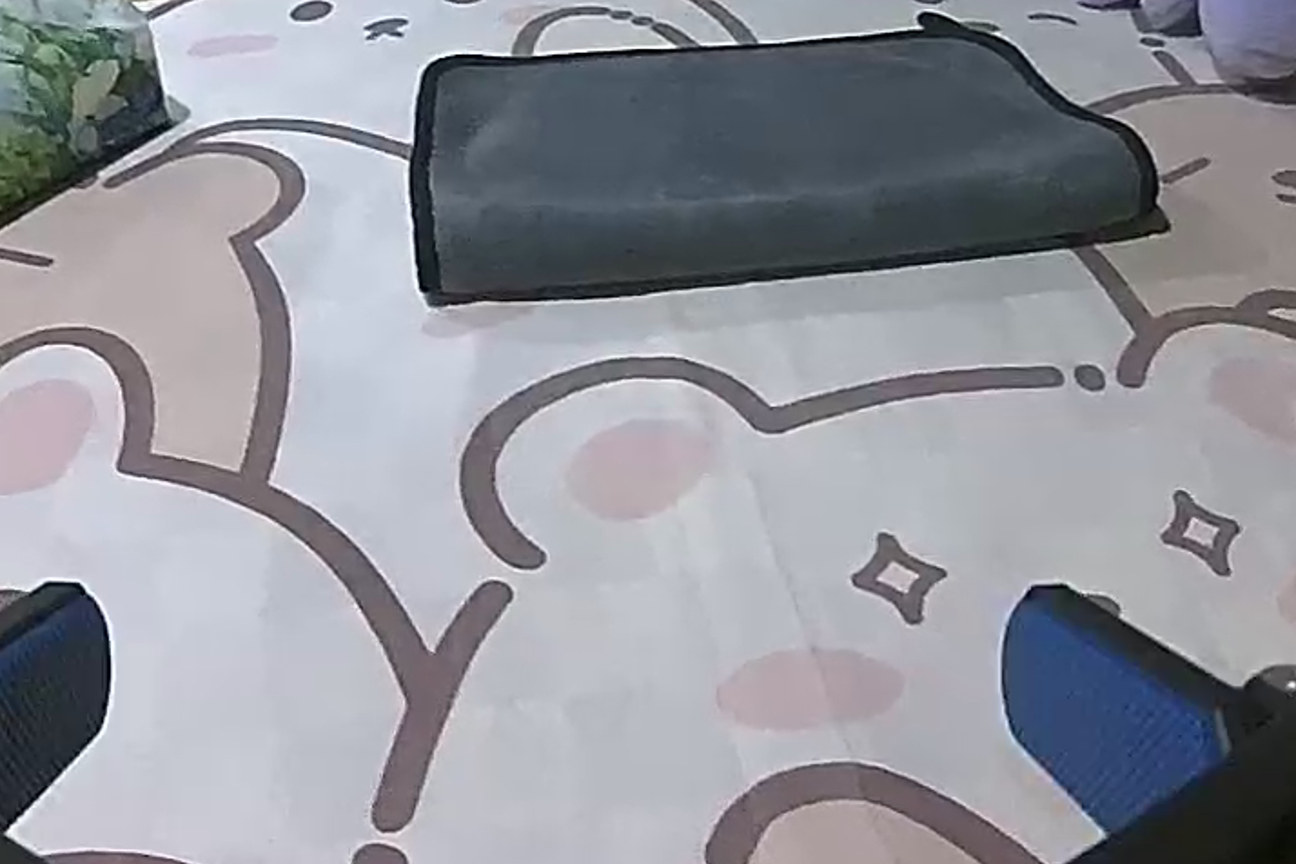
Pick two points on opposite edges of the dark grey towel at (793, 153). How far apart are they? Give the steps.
Actual span ≈ 29.8 cm
Opposite edges: (410, 186), (1123, 126)
Span in pixels = sqrt((1123 - 410)^2 + (186 - 126)^2) = 716 px
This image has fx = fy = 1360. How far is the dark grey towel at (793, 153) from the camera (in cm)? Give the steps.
Distance from the camera = focal length * actual span / span in pixels = 1360 * 29.8 / 716 = 56.6 cm
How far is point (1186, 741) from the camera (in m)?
0.101
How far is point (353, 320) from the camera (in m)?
0.505
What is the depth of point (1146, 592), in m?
0.368
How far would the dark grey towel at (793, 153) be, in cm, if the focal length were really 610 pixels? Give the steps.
Distance from the camera = focal length * actual span / span in pixels = 610 * 29.8 / 716 = 25.4 cm
